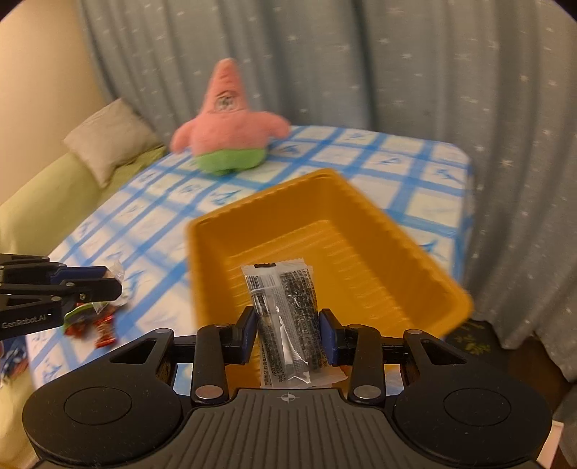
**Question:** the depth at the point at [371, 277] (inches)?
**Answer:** 11.6 in

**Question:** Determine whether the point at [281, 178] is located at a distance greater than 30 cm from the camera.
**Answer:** yes

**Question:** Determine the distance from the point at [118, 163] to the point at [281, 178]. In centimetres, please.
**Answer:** 104.7 cm

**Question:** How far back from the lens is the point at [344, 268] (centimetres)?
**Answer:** 31.4 cm

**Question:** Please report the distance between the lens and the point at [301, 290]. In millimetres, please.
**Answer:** 144 mm

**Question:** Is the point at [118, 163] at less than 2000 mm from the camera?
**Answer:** yes

